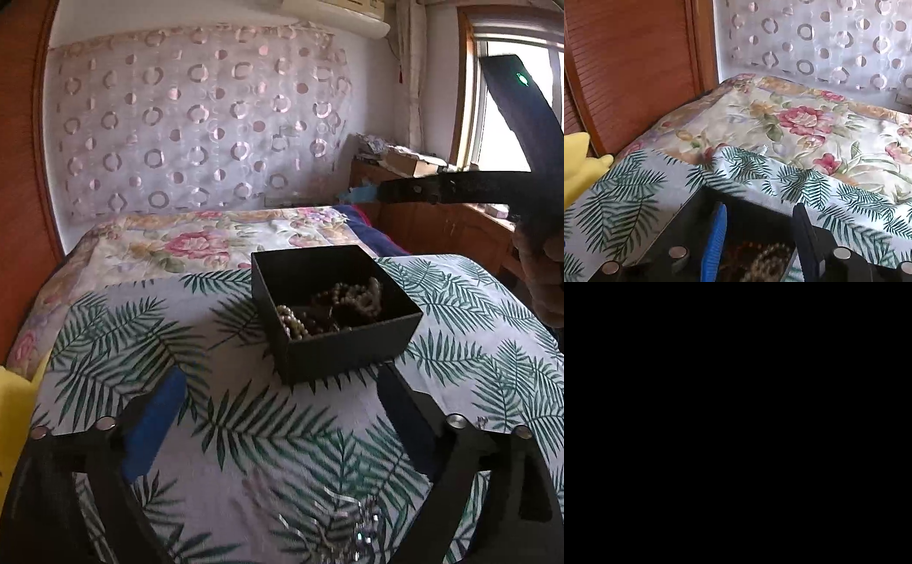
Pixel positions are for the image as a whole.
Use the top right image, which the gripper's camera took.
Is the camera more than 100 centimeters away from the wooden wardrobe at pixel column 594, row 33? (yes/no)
No.
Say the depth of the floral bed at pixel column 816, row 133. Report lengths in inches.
36.2 inches.
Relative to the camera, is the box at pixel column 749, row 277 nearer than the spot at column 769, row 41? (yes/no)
Yes.
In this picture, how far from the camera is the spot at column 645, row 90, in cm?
101.1 centimeters.
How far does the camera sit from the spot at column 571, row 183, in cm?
52.0 centimeters.
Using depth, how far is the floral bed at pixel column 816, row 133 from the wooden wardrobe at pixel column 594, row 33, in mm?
1002 millimeters.
